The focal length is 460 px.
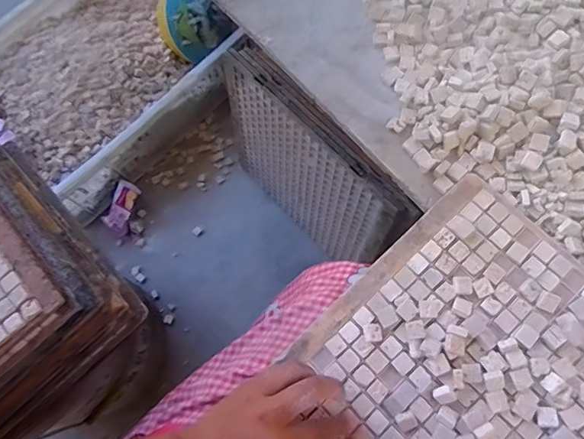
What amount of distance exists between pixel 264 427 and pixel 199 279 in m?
0.667

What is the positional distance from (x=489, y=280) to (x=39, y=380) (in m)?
0.468

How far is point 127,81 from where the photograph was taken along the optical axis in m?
0.970

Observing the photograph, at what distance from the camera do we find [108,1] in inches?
44.96

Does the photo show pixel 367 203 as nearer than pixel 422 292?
No

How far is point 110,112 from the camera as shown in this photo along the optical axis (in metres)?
0.974

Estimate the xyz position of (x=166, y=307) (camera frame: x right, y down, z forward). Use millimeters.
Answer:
(-255, 179, 947)

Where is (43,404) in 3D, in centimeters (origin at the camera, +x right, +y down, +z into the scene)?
(-28.0, 21.0, 53.6)

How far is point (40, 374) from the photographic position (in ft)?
1.617

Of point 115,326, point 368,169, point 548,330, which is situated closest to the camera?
point 548,330

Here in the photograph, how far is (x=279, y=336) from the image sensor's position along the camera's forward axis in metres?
0.453

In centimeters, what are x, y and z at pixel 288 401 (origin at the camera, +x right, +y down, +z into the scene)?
(-0.2, 13.5, 34.0)

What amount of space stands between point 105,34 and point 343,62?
29.14 inches

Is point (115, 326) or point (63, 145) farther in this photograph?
point (63, 145)

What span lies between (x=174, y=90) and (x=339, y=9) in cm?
54.3

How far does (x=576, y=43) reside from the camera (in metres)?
0.435

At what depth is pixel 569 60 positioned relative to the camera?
431 mm

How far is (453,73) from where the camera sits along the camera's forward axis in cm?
46.5

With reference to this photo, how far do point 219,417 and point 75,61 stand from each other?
0.879 metres

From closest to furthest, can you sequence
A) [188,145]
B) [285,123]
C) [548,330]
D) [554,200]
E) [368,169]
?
[548,330] → [554,200] → [368,169] → [285,123] → [188,145]

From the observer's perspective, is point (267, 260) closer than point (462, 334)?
No

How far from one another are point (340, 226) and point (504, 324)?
43.4 centimetres

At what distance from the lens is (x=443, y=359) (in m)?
0.381
